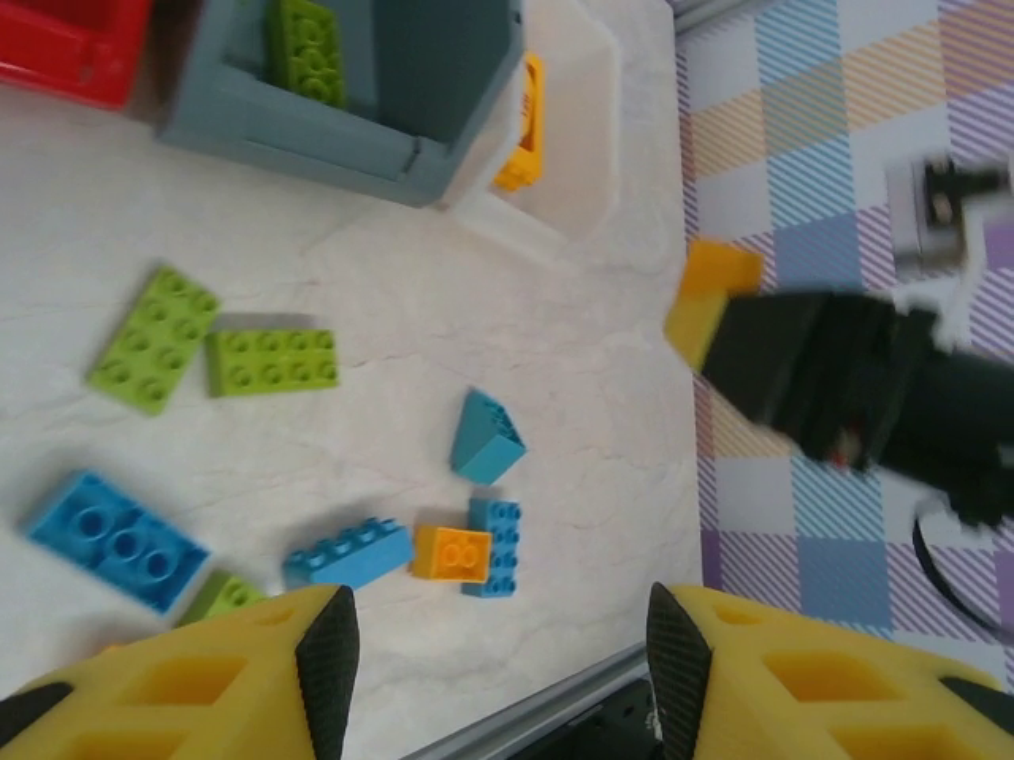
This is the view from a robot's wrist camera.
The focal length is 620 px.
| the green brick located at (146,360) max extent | 6.3 centimetres |
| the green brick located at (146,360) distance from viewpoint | 27.5 centimetres |
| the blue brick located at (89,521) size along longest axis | 6.6 centimetres |
